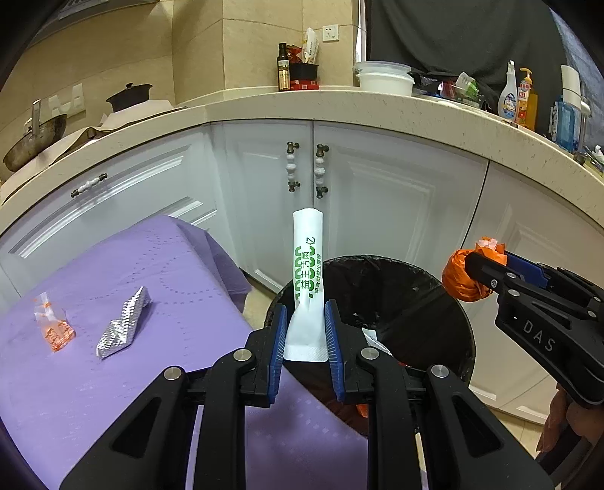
(1) So how far away from us is the point at (313, 110) in this picture? Answer in centimetres. No need to be exact.
Solution: 37 centimeters
(2) Depth estimate for the point at (131, 352), please. Answer in centimetres. No need to be exact.
Solution: 15 centimeters
(3) What's nearer the camera in this picture, the point at (209, 167) or the point at (264, 98)?
Solution: the point at (264, 98)
(4) Along the viewing direction, how far away is the point at (207, 297)? Answer in centimetres. No need to be exact.
Solution: 20 centimeters
(5) I wonder if the point at (318, 198) is further away from the camera than the point at (292, 351).
Solution: yes
